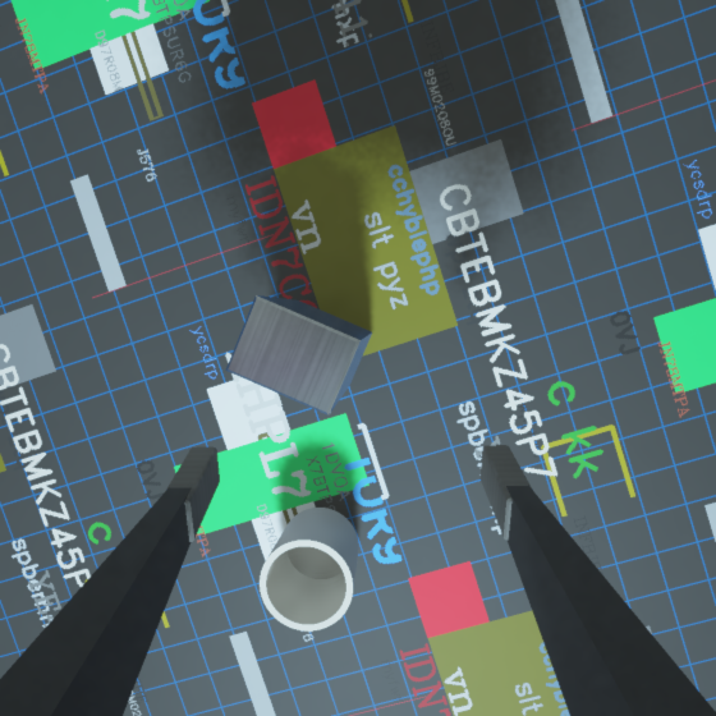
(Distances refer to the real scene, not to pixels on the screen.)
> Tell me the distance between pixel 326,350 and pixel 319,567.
Around 0.114 meters.
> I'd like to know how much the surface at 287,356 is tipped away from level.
Around 0 degrees.
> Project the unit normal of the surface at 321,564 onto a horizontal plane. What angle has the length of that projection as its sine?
Around 0 degrees.
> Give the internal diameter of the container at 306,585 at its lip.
Around 0.028 meters.
